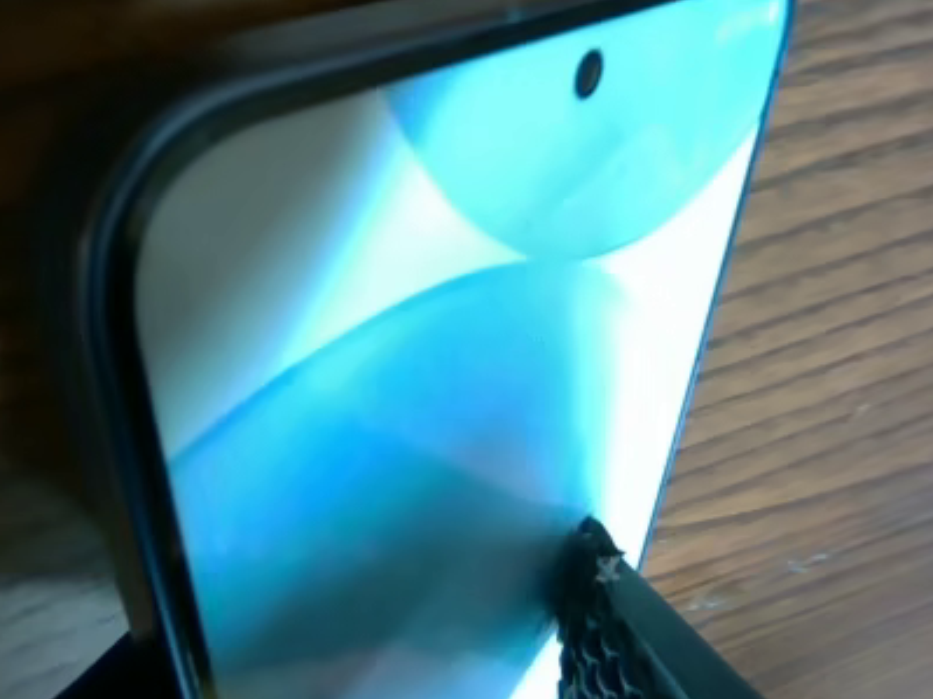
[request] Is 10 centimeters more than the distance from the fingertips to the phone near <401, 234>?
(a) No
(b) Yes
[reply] b
